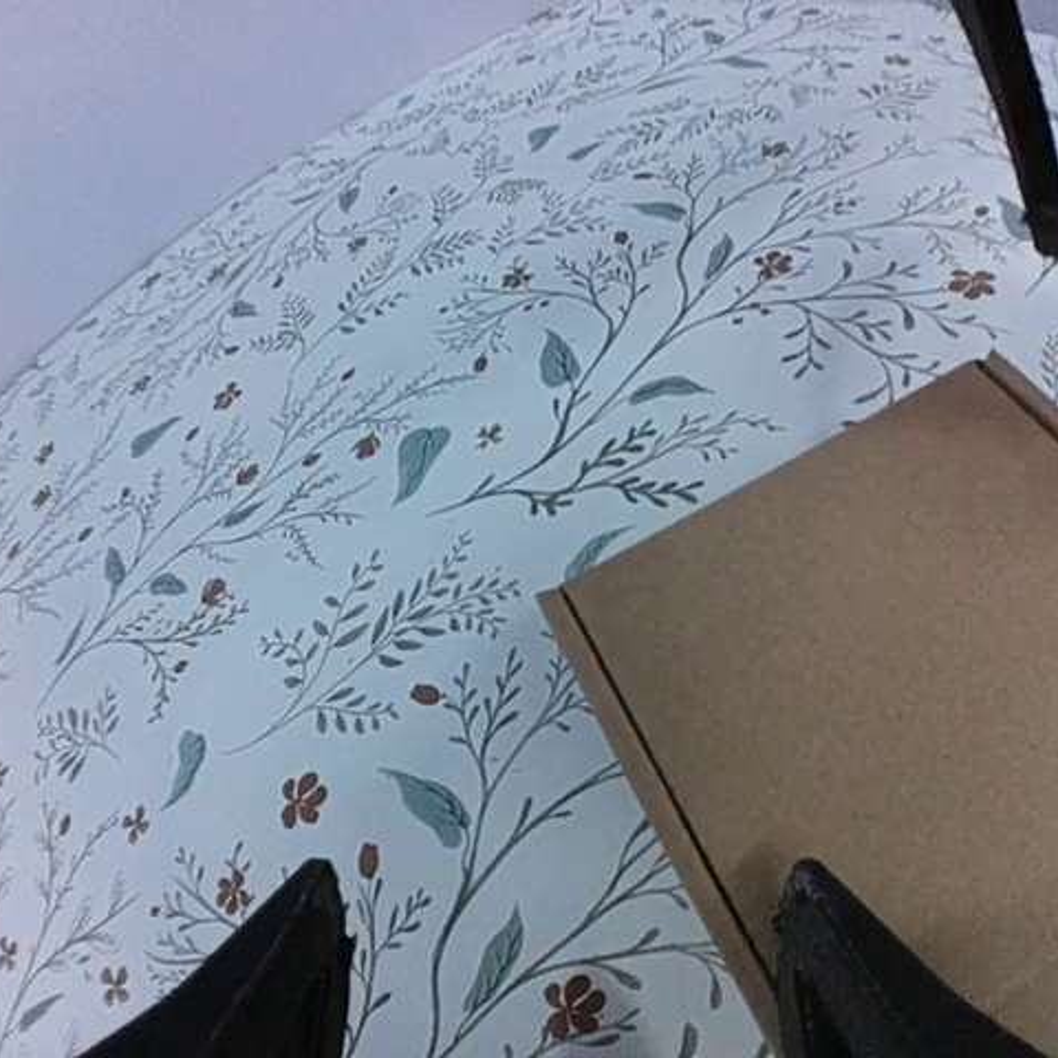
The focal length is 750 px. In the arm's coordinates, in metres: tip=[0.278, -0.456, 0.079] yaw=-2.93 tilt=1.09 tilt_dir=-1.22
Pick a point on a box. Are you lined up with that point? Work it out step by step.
Box: pixel (935, 662)
Spot straight below the gripper: (650, 940)
Offset right in the picture ≈ 0.059 m
Offset up in the picture ≈ 0.033 m
Picture right, in the arm's axes = (cos(yaw), sin(yaw)) = (cos(-2.93), sin(-2.93)) = (-0.978, -0.210)
Picture up, in the arm's axes = (-sin(yaw), cos(yaw)) = (0.210, -0.978)
Move = offset right × picture right + offset up × picture up = 0.059 × (-0.978, -0.210) + 0.033 × (0.210, -0.978) = (-0.051, -0.045) m
New position = tip + move = (0.278, -0.456) + (-0.051, -0.045) = (0.227, -0.501) m
Distance to move = √((-0.051)² + (-0.045)²) = 0.068 m
Lined up (within 0.02 m)? 0.068 ≥ 0.02, so no
